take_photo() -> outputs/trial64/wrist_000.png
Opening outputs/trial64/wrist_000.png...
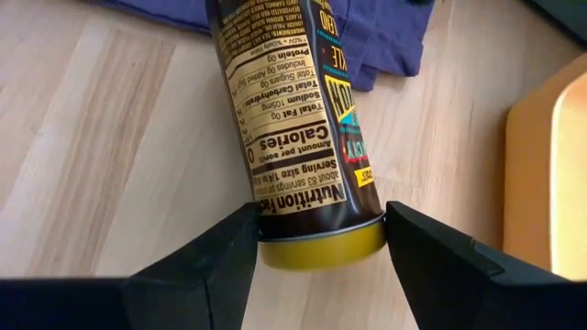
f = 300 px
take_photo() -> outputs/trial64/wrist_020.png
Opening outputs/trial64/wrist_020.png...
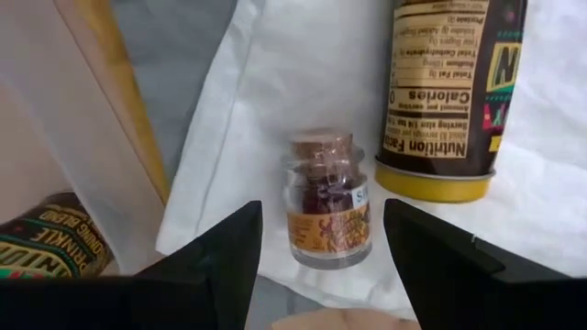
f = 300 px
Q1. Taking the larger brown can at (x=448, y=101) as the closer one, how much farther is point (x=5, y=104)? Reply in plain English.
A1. Roughly 4 cm.

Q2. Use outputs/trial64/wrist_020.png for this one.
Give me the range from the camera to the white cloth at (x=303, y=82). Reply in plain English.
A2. 14 cm from the camera.

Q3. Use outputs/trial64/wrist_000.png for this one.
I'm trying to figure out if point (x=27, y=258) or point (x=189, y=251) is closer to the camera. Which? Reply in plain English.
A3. Going with point (x=189, y=251).

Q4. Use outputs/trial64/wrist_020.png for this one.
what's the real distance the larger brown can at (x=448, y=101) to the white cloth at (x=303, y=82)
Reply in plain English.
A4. Roughly 6 cm in a straight line.

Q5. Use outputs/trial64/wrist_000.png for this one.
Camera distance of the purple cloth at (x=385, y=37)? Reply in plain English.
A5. Around 14 cm.

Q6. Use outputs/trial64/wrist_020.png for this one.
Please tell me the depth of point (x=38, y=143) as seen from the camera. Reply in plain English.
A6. Close to 16 cm.

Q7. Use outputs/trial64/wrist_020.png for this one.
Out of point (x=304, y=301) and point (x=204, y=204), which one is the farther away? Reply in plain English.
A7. point (x=304, y=301)

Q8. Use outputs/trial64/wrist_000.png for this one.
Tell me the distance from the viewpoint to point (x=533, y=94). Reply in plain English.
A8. I'd say 13 cm.

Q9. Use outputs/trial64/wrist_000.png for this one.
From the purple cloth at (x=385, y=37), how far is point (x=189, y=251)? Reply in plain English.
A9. My estimate is 13 cm.

